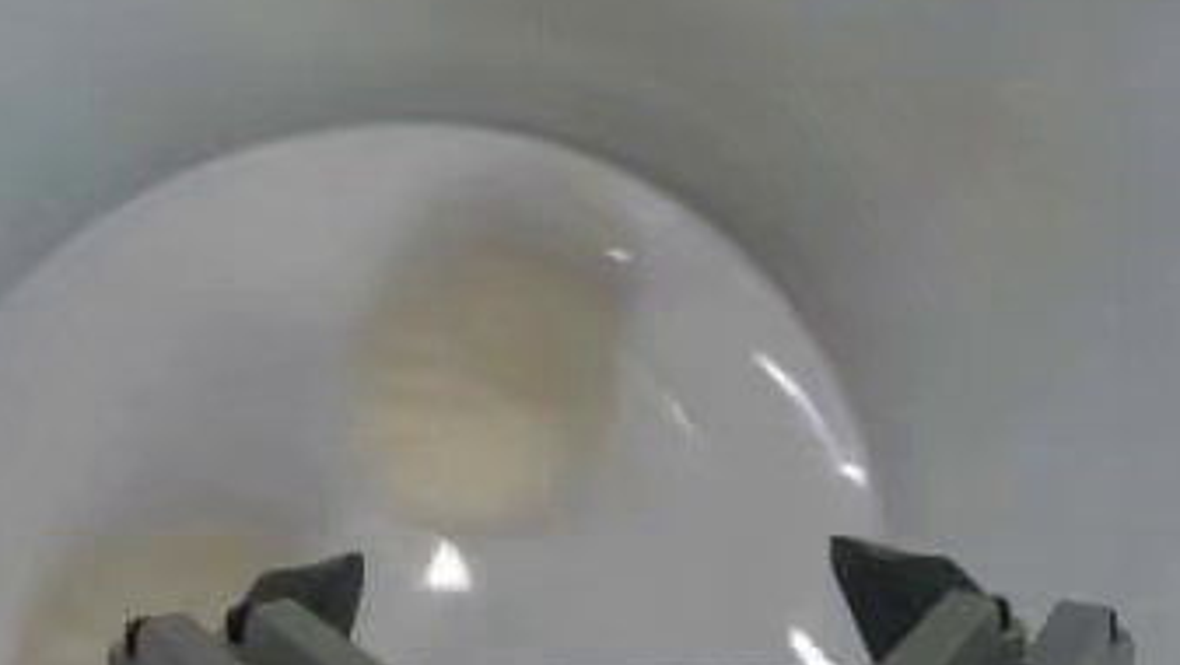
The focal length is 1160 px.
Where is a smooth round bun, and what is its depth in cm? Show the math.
Pixel: (491, 334)
Endpoints: (490, 243), (490, 530)
Span in pixels = 530 − 243 = 287 px
Actual span ≈ 8.8 cm
Distance = focal length × actual span / span in pixels = 1160 × 8.8 / 287 = 35.6 cm
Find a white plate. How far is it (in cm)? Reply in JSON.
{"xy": [134, 418], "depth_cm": 32.5}
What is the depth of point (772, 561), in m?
0.373
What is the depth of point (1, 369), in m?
0.306
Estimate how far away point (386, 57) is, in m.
0.350
